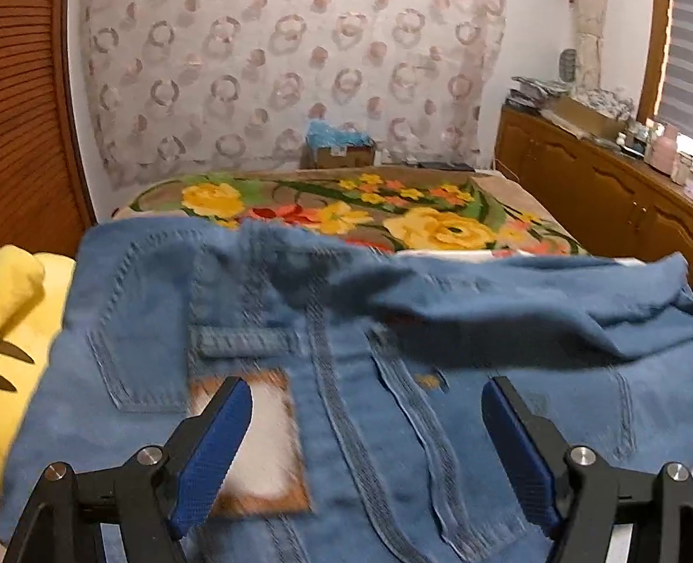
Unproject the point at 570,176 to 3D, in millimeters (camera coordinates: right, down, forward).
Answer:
(1078, -519, 1474)

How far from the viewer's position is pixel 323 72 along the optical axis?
5.318ft

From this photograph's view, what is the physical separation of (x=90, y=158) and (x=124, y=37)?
0.68m

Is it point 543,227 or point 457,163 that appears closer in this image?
point 543,227

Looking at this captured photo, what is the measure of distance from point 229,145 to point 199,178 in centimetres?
71.0

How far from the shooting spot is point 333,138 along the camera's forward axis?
1.74 m

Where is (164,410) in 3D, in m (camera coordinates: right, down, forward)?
(-0.094, 0.065, 0.162)

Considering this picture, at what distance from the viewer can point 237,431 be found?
99mm

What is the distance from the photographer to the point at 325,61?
5.211ft

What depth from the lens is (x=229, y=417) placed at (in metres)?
0.09

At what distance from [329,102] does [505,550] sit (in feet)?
6.27

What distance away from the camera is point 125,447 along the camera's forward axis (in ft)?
0.45

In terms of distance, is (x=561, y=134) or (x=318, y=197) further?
(x=561, y=134)

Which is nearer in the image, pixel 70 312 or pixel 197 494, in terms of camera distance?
pixel 197 494

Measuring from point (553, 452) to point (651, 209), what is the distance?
1543mm

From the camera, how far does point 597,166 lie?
4.240 feet

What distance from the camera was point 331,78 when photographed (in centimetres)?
164.6
